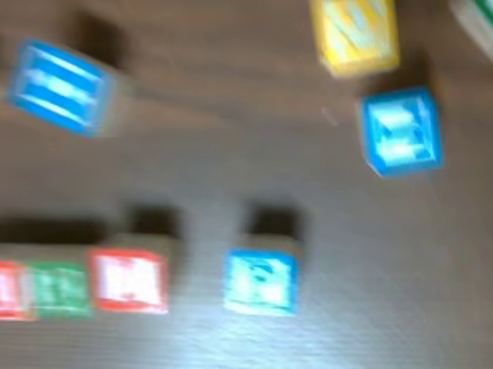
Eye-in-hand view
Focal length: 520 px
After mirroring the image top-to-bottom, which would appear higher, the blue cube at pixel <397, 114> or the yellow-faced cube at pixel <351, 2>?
the blue cube

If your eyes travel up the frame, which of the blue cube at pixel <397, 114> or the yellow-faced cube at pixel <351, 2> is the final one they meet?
the yellow-faced cube

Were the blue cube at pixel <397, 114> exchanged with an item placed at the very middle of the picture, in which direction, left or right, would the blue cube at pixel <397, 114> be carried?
left

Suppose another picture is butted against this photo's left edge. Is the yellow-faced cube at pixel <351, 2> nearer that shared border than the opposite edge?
no

